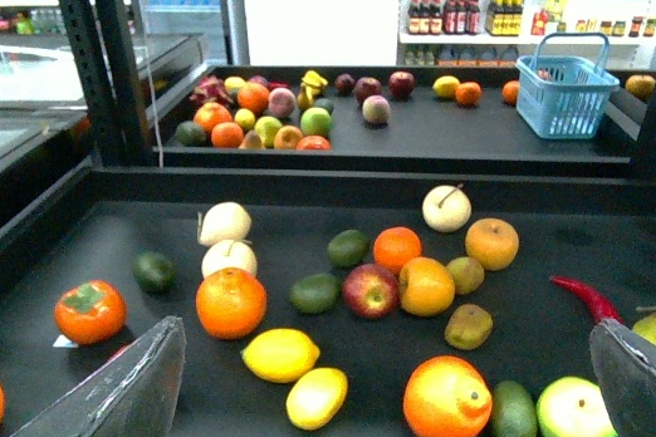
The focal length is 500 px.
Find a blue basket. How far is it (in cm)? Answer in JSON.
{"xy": [564, 96], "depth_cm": 138.3}
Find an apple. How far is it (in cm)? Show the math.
Position in the image: (371, 289)
Edge pixels: (342, 291), (397, 291)
Span in the image = 397 - 342 = 55 px
Physical span: about 8.1 cm
Depth = focal length * physical span / span in the image = 500 * 8.1 / 55 = 73.6 cm
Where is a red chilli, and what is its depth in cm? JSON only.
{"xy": [583, 295], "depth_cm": 76.8}
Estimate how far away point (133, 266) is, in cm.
79.1
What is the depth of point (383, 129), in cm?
154.5
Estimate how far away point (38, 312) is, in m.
0.759
